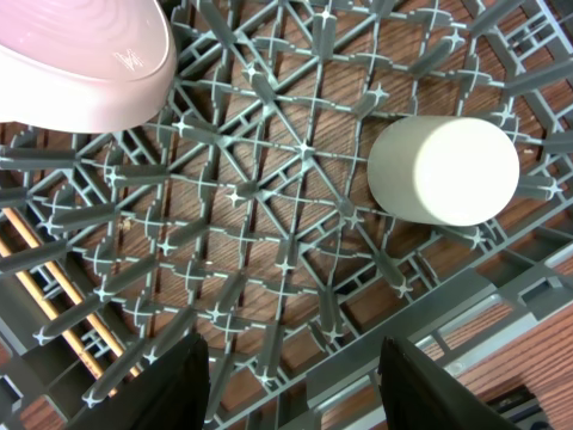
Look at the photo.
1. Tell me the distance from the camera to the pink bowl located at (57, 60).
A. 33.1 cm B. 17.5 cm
B.
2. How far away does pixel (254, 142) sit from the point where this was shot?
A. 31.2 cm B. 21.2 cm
A.
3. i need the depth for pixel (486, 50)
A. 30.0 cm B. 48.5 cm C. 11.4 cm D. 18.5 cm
A.
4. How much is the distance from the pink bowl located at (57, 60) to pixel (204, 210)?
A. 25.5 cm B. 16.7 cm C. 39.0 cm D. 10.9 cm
B.
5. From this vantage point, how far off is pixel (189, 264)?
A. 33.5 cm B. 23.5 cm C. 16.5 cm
A.
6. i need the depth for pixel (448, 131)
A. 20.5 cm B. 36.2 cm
A.
